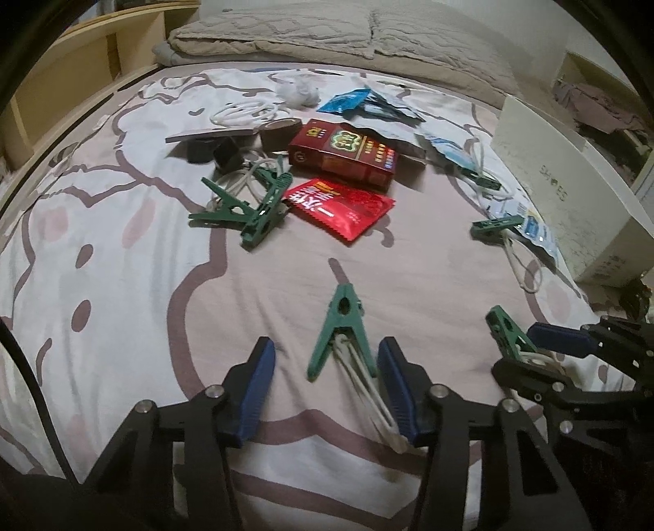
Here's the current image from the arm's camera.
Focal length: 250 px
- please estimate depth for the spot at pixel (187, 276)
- approx. 13.3cm
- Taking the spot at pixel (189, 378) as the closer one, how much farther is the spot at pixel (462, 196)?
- approx. 11.0cm
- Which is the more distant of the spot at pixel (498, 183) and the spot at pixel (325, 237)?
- the spot at pixel (498, 183)
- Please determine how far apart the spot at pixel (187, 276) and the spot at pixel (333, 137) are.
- approx. 15.9cm
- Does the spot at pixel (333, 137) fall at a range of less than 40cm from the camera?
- yes
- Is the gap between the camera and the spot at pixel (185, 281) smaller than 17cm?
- yes
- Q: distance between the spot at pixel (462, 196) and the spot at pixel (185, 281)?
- approx. 24.7cm
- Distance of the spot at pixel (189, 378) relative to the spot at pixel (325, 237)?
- approx. 11.6cm
